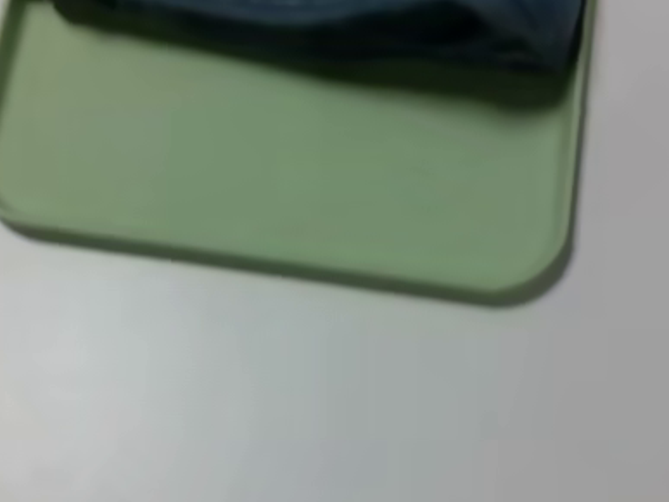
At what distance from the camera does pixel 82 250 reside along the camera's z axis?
44.5 cm

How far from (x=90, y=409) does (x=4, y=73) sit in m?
0.161

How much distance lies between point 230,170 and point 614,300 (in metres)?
0.166

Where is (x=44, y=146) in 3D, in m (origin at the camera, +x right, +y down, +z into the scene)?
(-0.127, -0.046, 0.458)

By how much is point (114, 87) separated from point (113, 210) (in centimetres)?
6.0

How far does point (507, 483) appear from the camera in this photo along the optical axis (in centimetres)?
39.8

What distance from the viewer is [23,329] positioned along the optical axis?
431mm

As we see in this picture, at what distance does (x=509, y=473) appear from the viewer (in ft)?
1.309

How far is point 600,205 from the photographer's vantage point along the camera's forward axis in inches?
17.33

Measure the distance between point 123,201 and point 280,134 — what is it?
2.90 inches

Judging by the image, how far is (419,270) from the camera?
0.427 meters

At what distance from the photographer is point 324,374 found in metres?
0.419

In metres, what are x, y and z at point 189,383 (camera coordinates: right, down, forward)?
(-0.059, 0.053, 0.419)

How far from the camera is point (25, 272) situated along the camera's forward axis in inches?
17.38

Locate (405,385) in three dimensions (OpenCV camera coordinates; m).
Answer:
(0.028, 0.053, 0.415)

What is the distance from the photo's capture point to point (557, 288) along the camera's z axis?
0.427 meters

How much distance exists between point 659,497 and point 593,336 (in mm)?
66

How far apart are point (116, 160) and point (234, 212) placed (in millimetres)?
58
